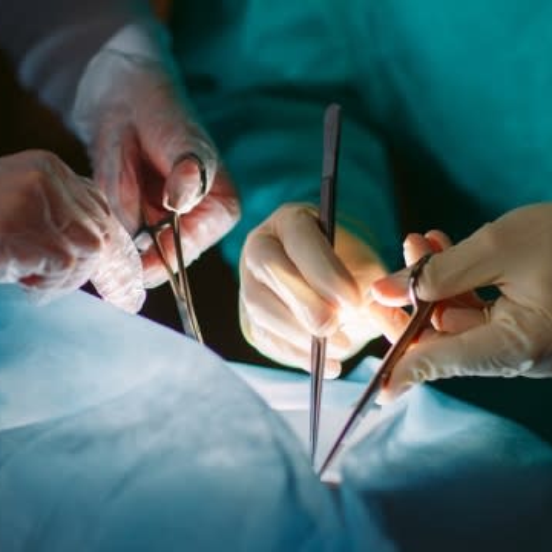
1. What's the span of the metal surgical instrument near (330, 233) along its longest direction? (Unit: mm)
approx. 191 mm
